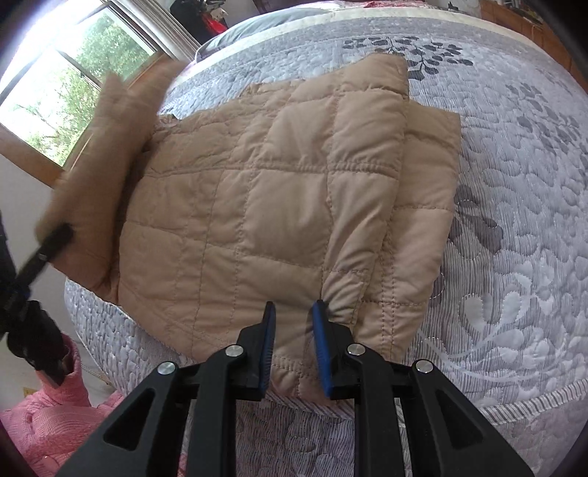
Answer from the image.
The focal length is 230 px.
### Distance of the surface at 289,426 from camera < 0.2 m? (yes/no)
Yes

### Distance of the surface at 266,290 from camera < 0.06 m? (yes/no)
No

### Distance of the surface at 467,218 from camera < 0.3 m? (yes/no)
Yes

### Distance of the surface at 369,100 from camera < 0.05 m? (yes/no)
No

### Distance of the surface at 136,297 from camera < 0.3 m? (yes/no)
Yes

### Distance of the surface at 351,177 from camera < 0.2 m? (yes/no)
Yes

